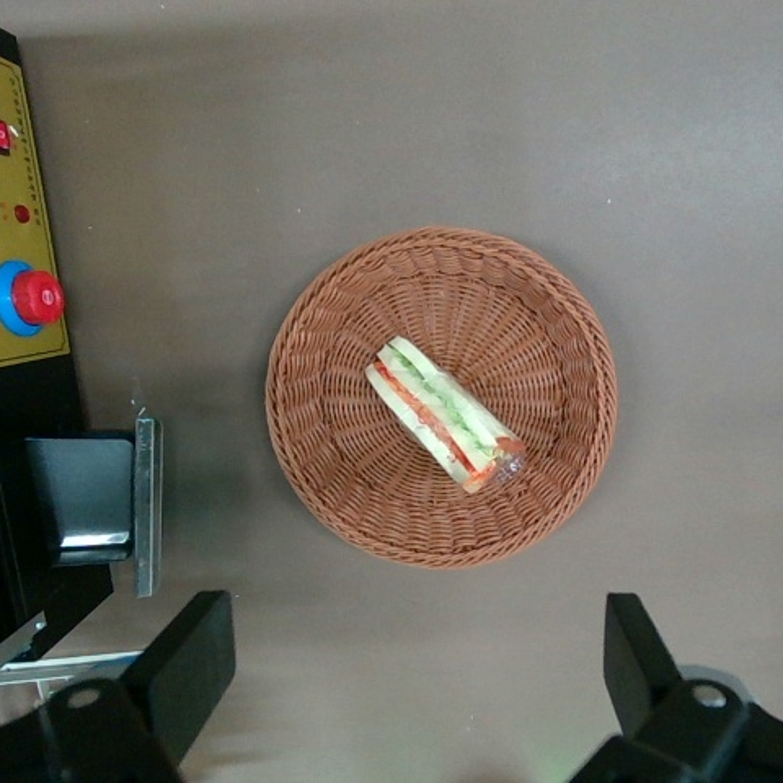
basket visible? Reply YES or NO.
=> YES
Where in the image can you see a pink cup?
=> Not found
